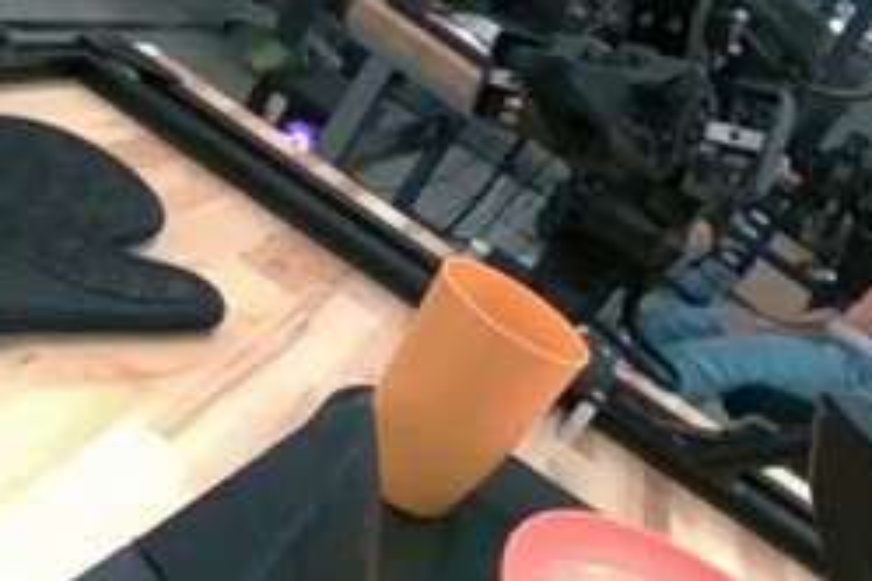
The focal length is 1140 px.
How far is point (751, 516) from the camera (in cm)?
78.9
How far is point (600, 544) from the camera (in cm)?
55.4
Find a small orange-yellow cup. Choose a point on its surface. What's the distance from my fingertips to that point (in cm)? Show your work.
Where the fingertips would meet: pixel (592, 448), depth ≈ 11.0 cm
Small orange-yellow cup: pixel (488, 358), depth ≈ 49.0 cm
Ahead = object depth - fingertip depth = 49.0 - 11.0 = 38.0 cm
Right of the fingertips ≈ -0.9 cm
Down from the fingertips ≈ 2.8 cm
Distance = √(ahead² + right² + down²) = √(38.0² + (-0.9)² + 2.8²) = 38.1 cm
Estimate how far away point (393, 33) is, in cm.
230.1
